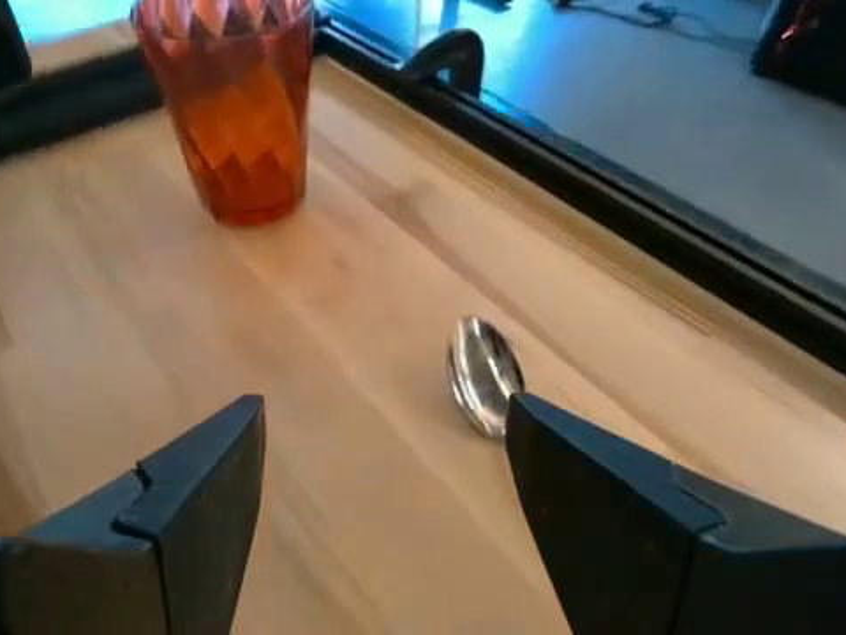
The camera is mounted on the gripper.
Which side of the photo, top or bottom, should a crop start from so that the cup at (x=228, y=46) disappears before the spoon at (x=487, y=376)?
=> top
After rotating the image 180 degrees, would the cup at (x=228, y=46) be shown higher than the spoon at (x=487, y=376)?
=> no
